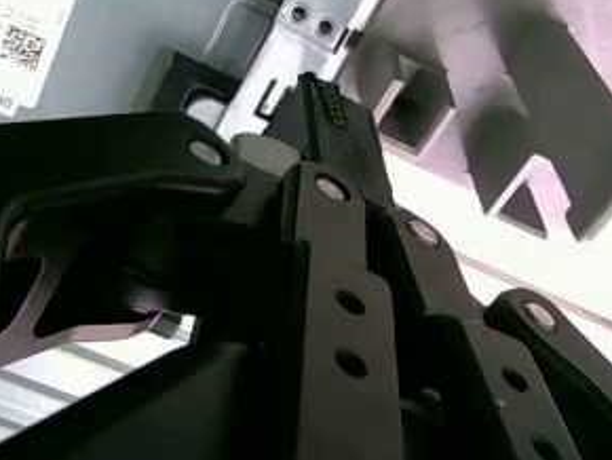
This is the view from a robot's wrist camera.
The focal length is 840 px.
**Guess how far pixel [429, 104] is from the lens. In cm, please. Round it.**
36 centimetres or so.

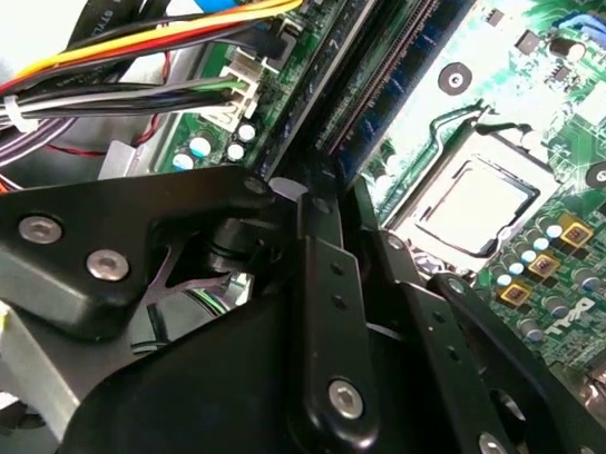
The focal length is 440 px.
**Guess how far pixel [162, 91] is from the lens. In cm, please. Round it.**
12 centimetres or so.

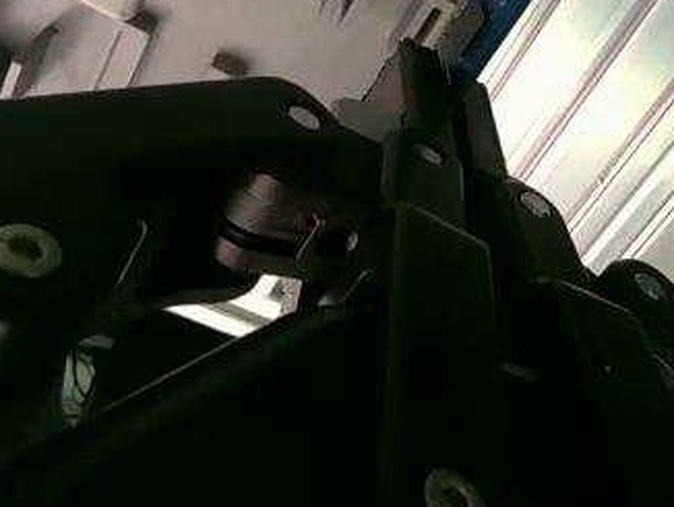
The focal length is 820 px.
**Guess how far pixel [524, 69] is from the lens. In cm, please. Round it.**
38 centimetres or so.

